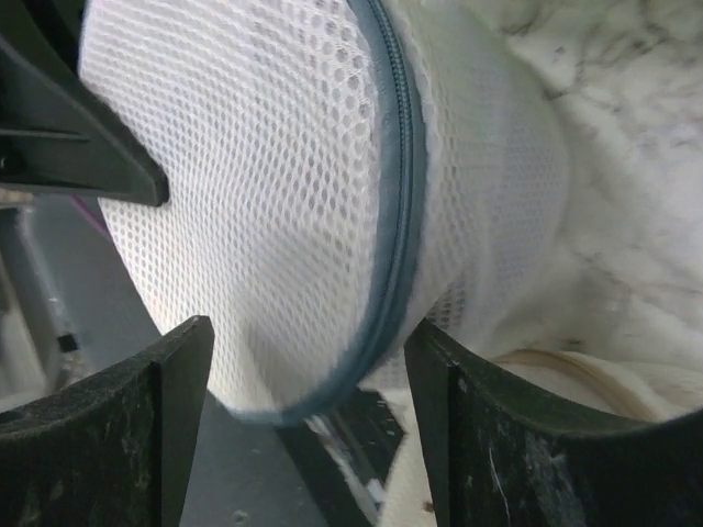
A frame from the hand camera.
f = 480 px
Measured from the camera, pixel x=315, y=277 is 5.1 in away.
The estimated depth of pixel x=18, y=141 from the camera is 7.4 in.
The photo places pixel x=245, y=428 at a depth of 16.9 in.
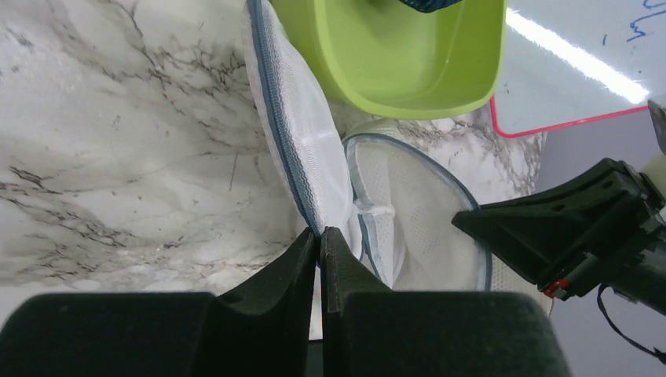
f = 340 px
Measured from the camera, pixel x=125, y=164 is 8.3 in away.
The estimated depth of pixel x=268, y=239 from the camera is 11.5 in.
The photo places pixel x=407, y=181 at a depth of 11.8 in.
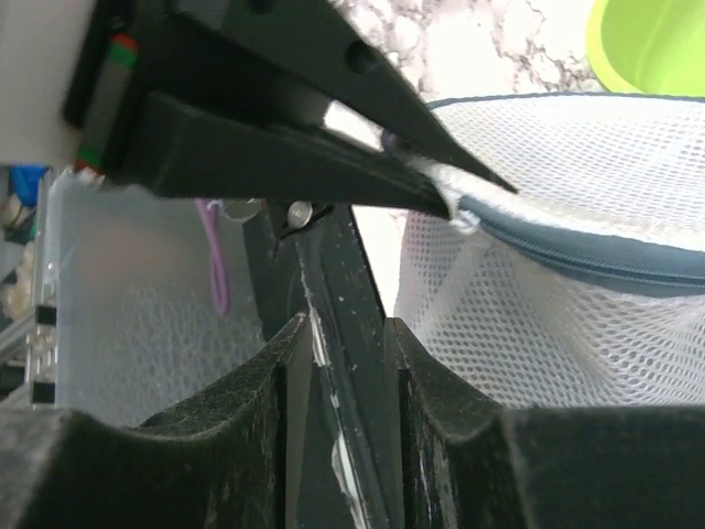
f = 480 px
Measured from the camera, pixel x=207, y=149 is 4.2 in away.
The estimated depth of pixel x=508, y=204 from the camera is 5.2 in.
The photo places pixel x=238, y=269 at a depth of 19.4 in.
